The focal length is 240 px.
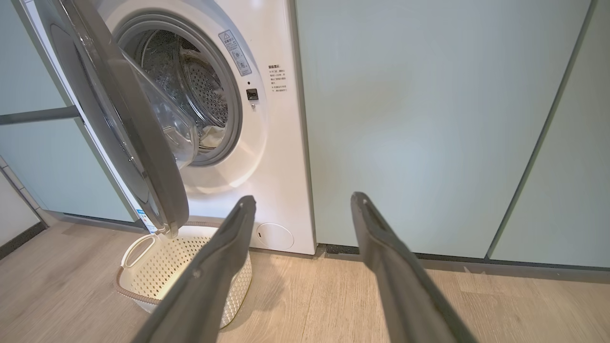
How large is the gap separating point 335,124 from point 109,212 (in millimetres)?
872

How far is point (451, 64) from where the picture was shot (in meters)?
0.352

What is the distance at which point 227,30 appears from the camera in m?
0.405

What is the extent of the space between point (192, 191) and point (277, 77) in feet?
1.366

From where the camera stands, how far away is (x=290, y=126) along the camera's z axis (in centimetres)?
46.3

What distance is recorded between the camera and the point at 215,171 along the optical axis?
60.1 cm

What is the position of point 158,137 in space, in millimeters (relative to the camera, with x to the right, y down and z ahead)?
(-172, -40, 275)

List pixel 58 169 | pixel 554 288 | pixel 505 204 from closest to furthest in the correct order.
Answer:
pixel 505 204 < pixel 554 288 < pixel 58 169

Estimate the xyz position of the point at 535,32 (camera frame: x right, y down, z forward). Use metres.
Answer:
(0.334, -0.197, 0.306)

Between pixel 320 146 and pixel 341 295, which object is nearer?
pixel 320 146

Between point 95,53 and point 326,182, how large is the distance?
0.418 meters

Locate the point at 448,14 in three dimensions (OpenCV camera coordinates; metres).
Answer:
(0.209, -0.224, 0.319)

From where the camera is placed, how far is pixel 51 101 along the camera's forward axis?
1.912ft

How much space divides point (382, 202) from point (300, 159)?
0.205 meters

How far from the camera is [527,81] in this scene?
34.0cm

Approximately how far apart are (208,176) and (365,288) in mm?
504

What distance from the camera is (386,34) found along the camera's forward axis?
349 mm

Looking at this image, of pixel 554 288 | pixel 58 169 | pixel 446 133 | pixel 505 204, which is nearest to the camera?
pixel 446 133

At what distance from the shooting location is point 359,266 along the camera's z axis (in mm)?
656

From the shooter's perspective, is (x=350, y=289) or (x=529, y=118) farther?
(x=350, y=289)

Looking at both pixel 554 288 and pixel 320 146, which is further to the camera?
pixel 554 288

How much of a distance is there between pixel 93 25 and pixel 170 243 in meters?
0.591

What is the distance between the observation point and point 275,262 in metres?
0.687
